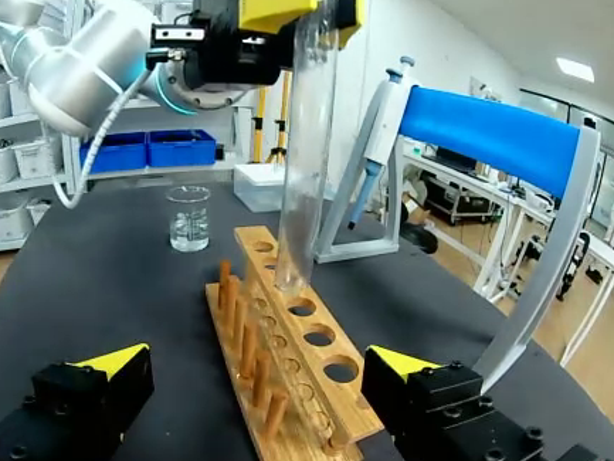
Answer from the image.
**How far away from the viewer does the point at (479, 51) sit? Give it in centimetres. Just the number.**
330.2

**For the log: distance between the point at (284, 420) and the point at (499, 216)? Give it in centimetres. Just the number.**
438.2

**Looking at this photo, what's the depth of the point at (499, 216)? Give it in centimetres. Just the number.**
358.1

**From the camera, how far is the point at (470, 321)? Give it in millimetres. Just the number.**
354

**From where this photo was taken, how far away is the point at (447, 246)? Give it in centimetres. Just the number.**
256.5

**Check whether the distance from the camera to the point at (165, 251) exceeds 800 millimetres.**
No

